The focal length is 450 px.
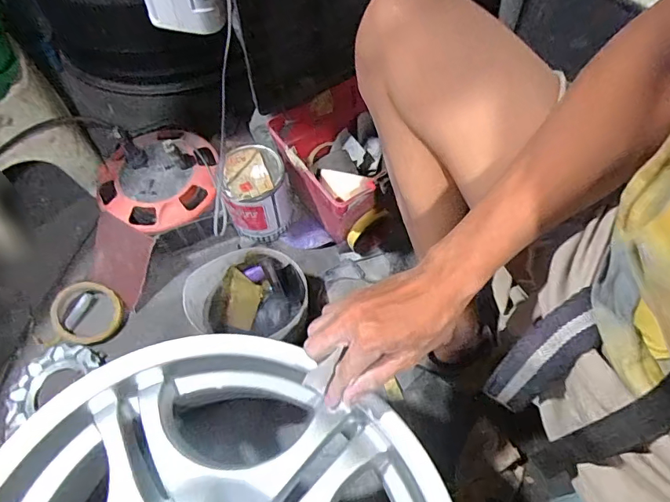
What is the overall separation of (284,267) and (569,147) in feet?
1.45

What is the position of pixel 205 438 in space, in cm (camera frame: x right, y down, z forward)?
(-17.3, 25.0, 60.5)

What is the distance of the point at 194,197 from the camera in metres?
0.71

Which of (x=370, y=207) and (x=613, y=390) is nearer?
(x=613, y=390)

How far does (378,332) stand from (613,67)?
0.26 metres

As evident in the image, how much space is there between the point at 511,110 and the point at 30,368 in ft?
2.34

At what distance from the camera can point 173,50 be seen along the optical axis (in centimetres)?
85.4

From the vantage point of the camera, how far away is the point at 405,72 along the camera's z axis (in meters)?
0.40

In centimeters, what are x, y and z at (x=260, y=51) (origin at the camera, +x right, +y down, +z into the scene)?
(-10.3, -27.4, 62.2)

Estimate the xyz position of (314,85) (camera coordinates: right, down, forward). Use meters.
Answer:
(-0.034, -0.266, 0.732)

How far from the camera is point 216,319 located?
26.36 inches

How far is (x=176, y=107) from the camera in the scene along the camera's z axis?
89.6 centimetres

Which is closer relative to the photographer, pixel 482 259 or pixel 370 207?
pixel 482 259

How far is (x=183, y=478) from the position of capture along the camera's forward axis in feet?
1.42

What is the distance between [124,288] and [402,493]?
19.89 inches

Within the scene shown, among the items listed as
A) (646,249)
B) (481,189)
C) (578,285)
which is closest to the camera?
(646,249)

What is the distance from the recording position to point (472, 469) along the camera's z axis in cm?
59.7

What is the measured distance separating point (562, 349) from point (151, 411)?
0.40 metres

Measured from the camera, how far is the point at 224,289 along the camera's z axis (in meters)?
0.67

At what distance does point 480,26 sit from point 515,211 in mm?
170

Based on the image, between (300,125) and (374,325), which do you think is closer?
(374,325)

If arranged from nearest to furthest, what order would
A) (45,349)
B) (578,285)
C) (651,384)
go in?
(651,384) → (578,285) → (45,349)

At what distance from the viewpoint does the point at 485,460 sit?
599 millimetres
